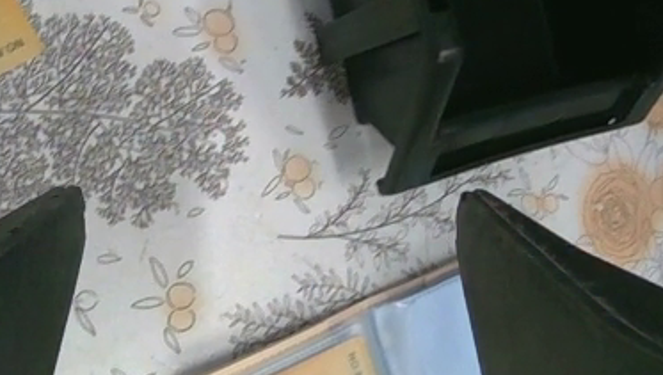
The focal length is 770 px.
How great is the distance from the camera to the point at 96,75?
0.249m

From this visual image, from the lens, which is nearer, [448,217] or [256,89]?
[256,89]

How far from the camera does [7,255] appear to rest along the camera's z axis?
0.106 m

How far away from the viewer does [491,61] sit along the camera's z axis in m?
0.312

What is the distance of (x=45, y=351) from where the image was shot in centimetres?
12.6

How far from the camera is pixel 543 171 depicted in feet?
1.076

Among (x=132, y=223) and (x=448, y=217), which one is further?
(x=448, y=217)

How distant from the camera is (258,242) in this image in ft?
0.898

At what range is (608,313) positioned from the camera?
0.090m

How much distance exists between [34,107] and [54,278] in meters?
0.129

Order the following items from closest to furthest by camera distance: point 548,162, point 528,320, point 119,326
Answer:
point 528,320
point 119,326
point 548,162

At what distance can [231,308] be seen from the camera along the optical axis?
270mm

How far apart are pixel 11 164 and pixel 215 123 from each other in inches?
2.74

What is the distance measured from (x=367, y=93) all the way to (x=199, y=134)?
0.200ft

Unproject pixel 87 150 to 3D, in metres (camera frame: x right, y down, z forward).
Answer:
(-0.081, -0.012, 0.248)

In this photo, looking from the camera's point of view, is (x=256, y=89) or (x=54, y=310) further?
(x=256, y=89)

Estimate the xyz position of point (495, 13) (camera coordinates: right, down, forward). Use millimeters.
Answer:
(67, -72, 313)

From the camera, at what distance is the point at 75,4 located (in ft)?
0.807

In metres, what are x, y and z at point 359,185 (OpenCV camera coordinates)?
(0.010, -0.001, 0.291)

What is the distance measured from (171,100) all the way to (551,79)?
6.41 inches

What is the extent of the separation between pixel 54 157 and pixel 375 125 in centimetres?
11.1

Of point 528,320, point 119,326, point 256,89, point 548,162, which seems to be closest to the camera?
point 528,320

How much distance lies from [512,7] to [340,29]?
0.093m
